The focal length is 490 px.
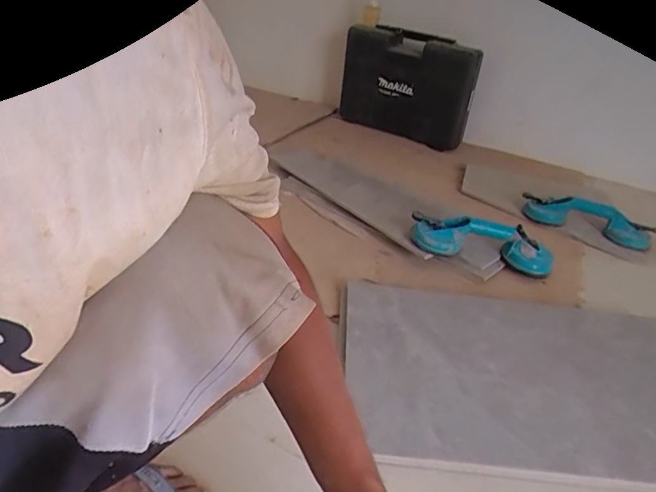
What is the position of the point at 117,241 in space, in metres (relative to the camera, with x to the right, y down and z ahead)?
(-0.092, -0.002, 0.216)

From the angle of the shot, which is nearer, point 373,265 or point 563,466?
point 563,466

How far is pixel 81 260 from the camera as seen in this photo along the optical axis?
0.681 ft

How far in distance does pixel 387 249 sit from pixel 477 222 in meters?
0.20

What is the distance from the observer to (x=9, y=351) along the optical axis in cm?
21.7

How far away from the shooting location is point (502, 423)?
0.70 m

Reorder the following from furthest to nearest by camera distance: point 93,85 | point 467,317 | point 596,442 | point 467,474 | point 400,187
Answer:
point 400,187 > point 467,317 > point 596,442 > point 467,474 > point 93,85

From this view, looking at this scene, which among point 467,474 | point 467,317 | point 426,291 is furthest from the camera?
point 426,291

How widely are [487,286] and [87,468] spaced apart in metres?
0.88

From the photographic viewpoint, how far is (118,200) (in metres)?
0.21

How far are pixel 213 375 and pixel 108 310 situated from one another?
0.07 metres

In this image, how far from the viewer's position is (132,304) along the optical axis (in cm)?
24.4

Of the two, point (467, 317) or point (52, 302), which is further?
point (467, 317)

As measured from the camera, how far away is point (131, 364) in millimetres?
256

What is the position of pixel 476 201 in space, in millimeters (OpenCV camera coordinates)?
(428, -129, 1424)

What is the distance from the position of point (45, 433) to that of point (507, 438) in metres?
0.59

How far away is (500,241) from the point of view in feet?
3.64

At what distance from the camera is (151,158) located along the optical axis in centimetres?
22.2

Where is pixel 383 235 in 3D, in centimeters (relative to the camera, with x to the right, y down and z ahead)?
(12.7, -2.4, 113.2)

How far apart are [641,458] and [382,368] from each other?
0.37m

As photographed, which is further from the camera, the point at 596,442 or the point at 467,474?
the point at 596,442

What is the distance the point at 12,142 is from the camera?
0.600 feet

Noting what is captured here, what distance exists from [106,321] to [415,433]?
1.750ft
